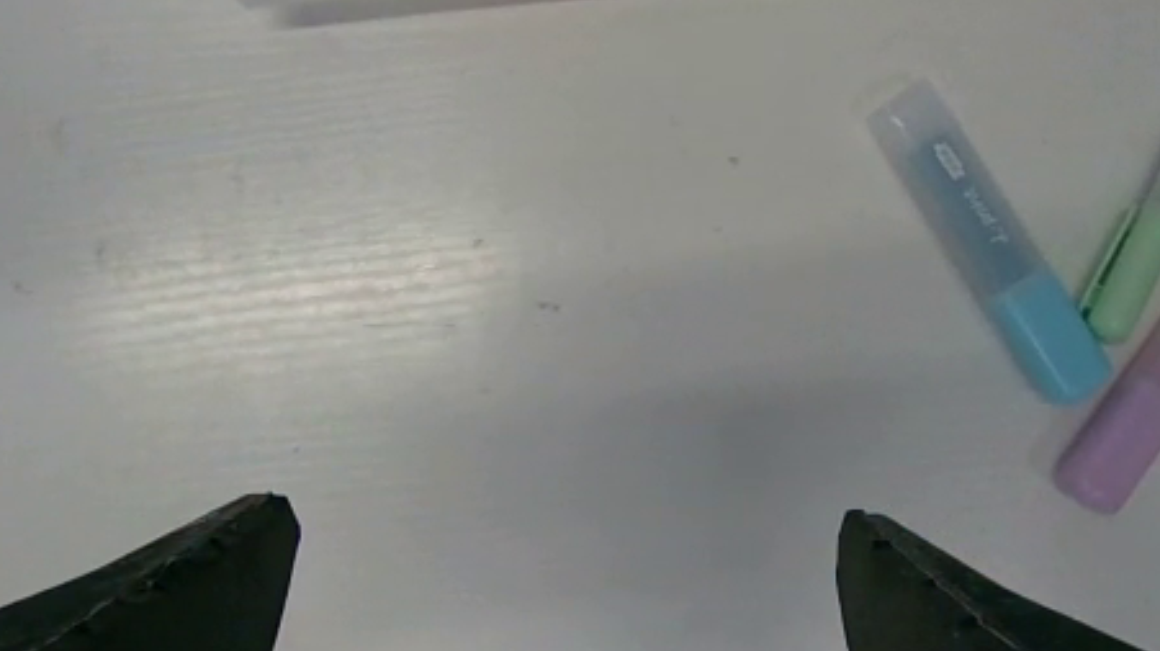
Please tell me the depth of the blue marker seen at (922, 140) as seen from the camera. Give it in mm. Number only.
325
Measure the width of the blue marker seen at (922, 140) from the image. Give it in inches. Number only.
0.9
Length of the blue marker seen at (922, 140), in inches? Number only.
4.6
